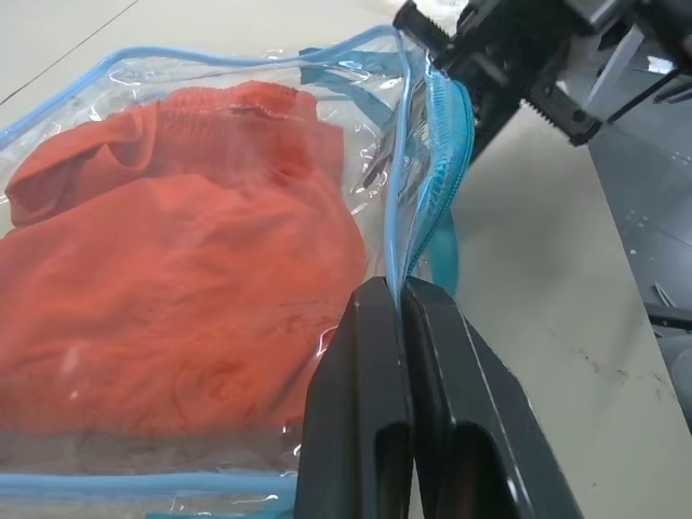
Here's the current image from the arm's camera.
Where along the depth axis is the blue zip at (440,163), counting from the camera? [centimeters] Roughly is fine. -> 10 cm or so.
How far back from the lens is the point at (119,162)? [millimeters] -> Roughly 198 mm.
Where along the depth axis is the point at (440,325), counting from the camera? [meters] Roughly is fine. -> It's 0.07 m away.
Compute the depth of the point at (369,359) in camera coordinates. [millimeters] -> About 63 mm from the camera.
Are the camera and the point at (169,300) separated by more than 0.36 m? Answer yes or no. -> No
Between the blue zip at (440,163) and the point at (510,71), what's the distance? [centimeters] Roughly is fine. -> approx 12 cm
